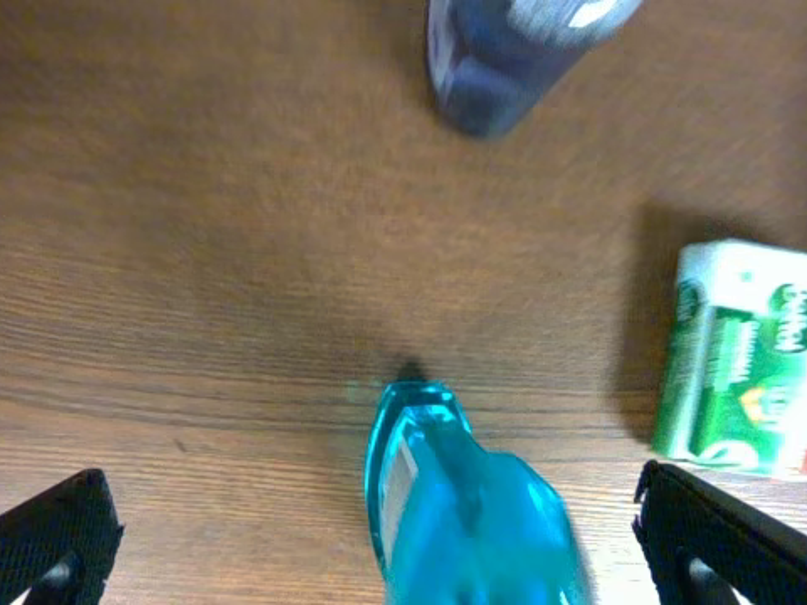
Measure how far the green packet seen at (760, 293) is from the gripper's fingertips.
About 18.4 centimeters straight-line.
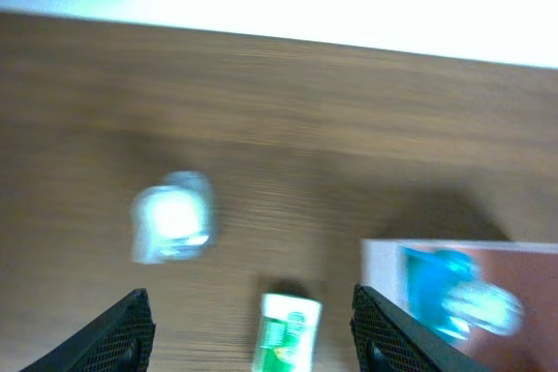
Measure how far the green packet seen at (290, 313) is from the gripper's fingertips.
About 29.7 centimeters straight-line.
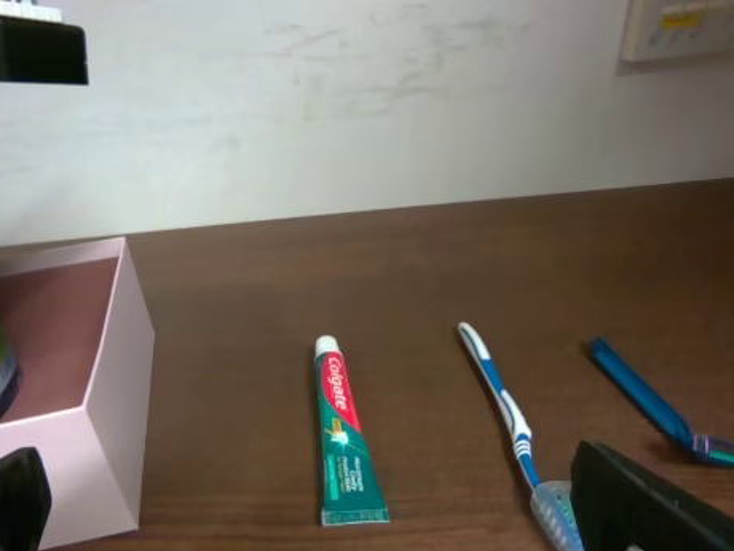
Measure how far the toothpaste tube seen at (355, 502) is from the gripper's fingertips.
About 19.4 centimeters straight-line.
